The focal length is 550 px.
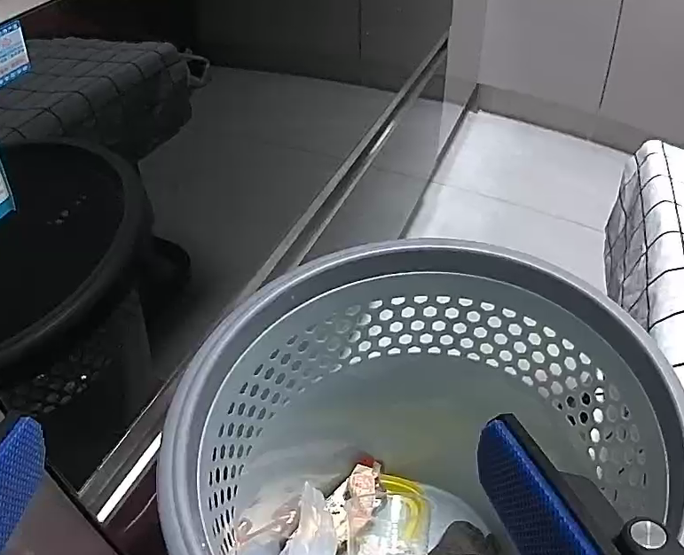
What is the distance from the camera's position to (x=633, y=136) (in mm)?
1310

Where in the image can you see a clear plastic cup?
(382, 545)

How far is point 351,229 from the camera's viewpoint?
0.619 meters

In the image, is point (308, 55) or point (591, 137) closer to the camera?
point (308, 55)

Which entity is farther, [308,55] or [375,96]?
[375,96]

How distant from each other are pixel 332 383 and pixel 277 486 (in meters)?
0.082

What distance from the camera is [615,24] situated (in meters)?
1.142

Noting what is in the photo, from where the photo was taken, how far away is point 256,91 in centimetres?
33.0

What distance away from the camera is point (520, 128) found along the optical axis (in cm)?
140.4

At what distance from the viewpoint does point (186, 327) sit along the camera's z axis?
33.5cm

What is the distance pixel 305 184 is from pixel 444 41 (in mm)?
534

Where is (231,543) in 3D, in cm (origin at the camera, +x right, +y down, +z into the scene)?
(-5.6, 14.5, 26.6)

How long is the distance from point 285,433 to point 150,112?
226mm

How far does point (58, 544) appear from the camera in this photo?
0.855 feet

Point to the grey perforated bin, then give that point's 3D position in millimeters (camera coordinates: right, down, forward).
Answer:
(431,461), at (81, 159, 451)

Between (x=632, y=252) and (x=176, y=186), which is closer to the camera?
(x=176, y=186)

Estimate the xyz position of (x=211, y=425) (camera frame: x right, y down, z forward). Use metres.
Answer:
(-0.065, 0.076, 0.264)

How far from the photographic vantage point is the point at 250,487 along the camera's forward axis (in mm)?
320

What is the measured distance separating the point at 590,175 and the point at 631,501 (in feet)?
3.826
